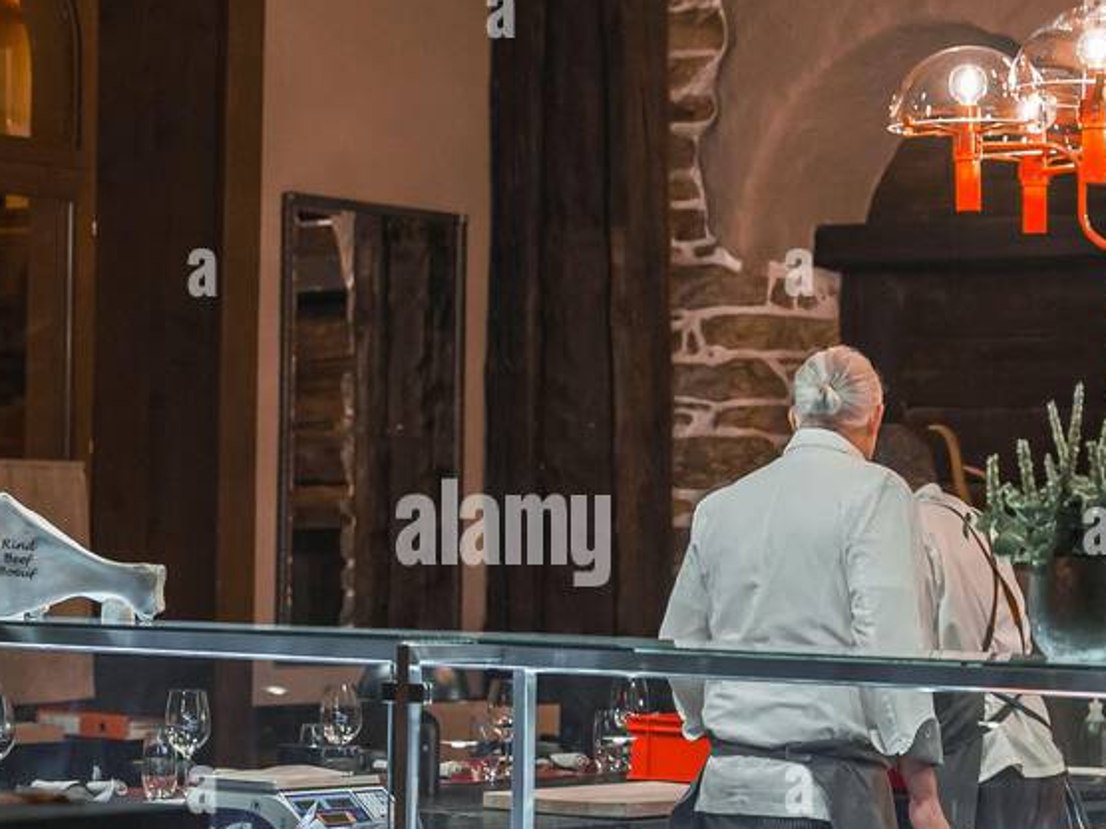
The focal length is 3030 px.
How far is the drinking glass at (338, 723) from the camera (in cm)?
445.3
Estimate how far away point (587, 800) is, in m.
4.36
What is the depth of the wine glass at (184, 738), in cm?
479.3
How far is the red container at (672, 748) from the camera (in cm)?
437.5
